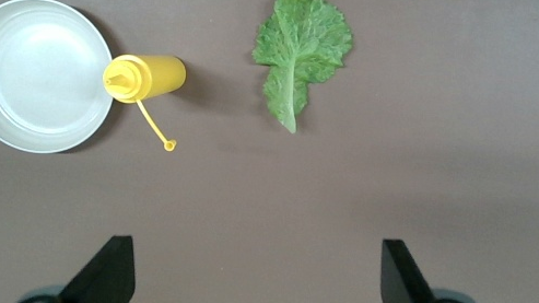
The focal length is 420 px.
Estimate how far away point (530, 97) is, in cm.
54.8
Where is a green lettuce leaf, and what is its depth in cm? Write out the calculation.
Location: (304, 41)
Endpoints: (265, 94), (329, 4)
Size in pixels = √((329 - 265)² + (94 - 4)²) = 110 px
Actual size ≈ 14.0 cm
Distance = focal length · actual size / size in pixels = 420 · 14.0 / 110 = 53.5 cm
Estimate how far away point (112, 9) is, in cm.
54.9
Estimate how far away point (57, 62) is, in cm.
55.1
